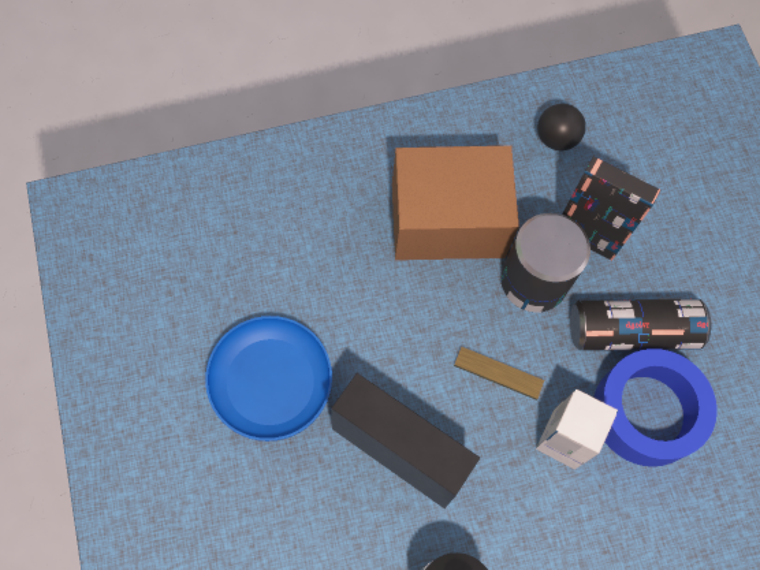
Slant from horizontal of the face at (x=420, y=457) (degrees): 0 degrees
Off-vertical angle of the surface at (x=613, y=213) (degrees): 0 degrees
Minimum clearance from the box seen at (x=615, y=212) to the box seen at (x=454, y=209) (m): 0.056 m
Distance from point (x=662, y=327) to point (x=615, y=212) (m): 0.129 m
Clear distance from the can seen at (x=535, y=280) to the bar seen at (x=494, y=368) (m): 0.065 m
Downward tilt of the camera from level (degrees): 71 degrees
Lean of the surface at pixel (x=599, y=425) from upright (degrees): 90 degrees
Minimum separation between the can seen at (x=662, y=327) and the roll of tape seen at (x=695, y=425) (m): 0.006 m
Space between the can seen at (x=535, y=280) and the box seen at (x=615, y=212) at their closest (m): 0.028 m
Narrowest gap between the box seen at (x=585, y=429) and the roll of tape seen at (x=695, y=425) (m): 0.006 m
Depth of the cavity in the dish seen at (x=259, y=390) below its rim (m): 0.020 m
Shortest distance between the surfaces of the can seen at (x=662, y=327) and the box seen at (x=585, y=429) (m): 0.065 m
